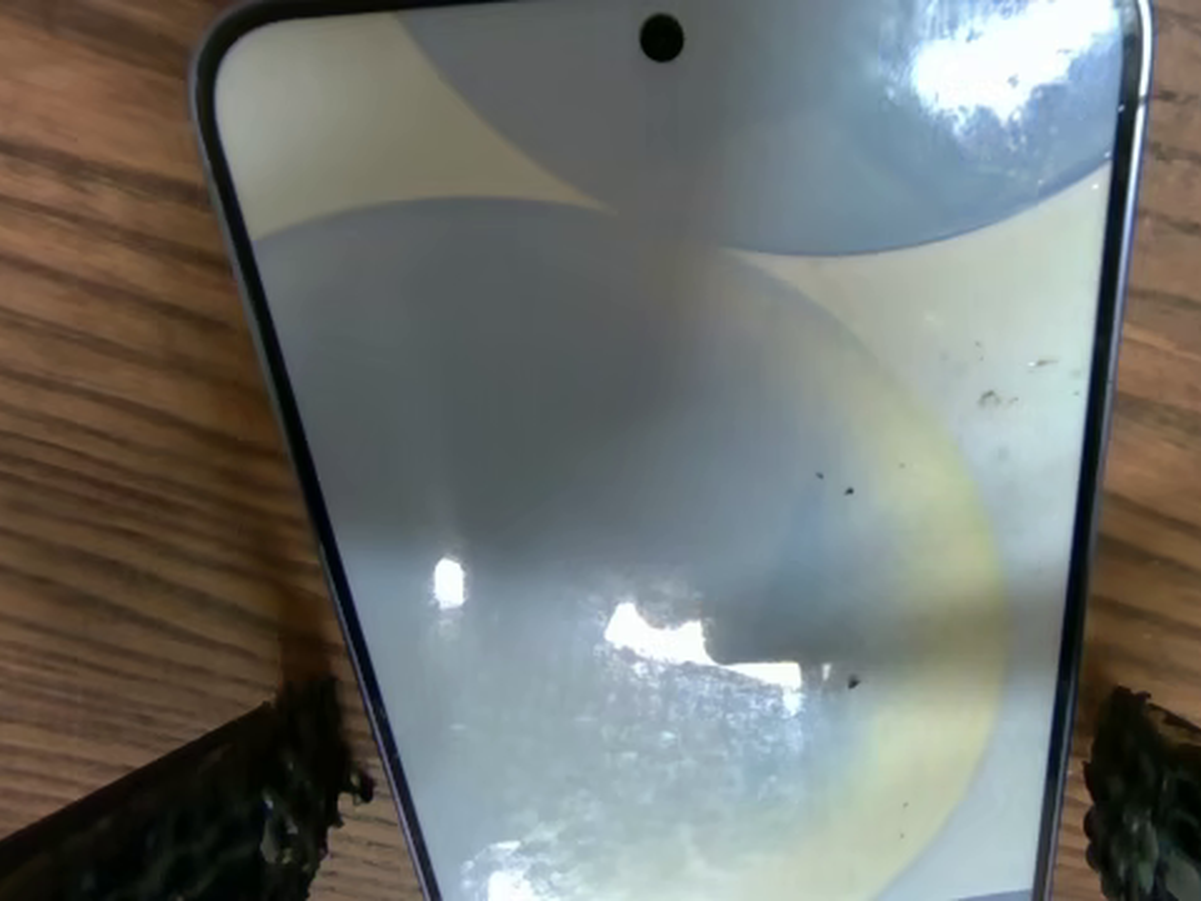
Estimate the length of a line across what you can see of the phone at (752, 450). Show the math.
Actual size: about 8.0 cm
Edge pixels: (291, 450), (1102, 450)
Apparent size = 1102 - 291 = 811 px
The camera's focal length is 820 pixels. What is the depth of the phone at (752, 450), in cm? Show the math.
Depth = focal length * actual size / apparent size = 820 * 8.0 / 811 = 8.1 cm
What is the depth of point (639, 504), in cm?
8.0
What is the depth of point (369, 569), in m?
0.084
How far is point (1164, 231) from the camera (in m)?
0.078
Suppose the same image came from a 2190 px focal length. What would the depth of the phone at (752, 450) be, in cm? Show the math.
Depth = focal length * actual size / apparent size = 2190 * 8.0 / 811 = 21.6 cm
